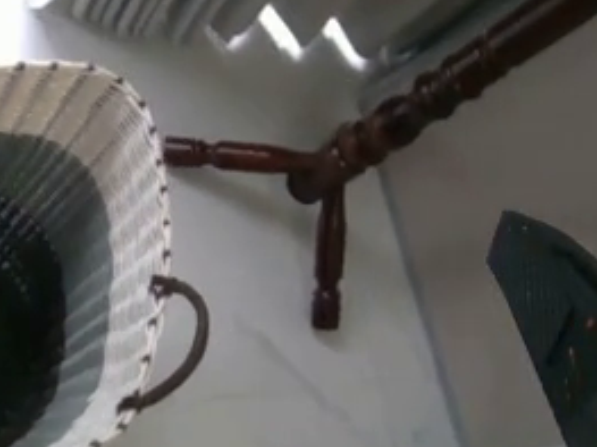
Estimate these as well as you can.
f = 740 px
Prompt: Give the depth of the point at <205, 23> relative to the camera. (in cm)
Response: 137.7 cm

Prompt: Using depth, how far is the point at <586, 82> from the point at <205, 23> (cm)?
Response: 65.2 cm

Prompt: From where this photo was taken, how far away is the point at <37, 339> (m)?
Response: 1.009 m

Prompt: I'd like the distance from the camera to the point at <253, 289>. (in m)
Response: 1.350 m

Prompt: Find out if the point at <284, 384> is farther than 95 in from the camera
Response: Nope

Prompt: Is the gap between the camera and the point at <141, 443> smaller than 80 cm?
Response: Nope

